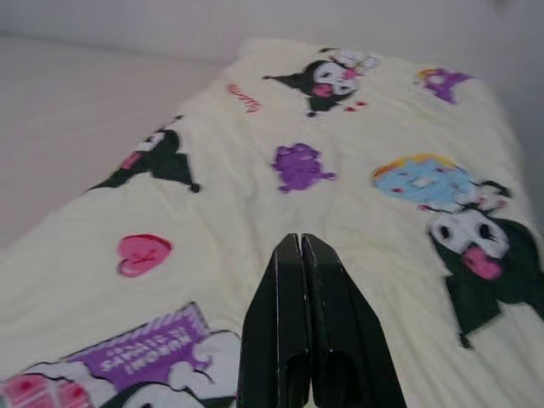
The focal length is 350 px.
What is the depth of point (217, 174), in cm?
55.8
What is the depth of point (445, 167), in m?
0.529
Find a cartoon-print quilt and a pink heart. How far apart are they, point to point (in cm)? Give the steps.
Cartoon-print quilt: pixel (378, 155), depth ~ 57.7 cm
Pink heart: pixel (142, 251), depth ~ 44.5 cm
Offset across the image ~ 37.0 cm
Depth offset = 57.7 - 44.5 = 13.2 cm
Straight-line distance = sqrt(offset across the image**2 + depth offset**2) = sqrt(37.0**2 + 13.2**2) = 39.3 cm
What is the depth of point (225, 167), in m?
0.571
